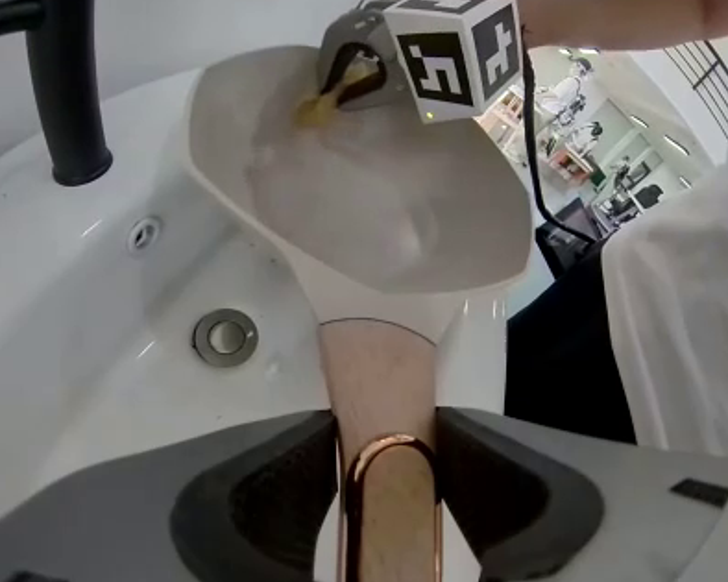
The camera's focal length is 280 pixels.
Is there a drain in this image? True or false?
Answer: True
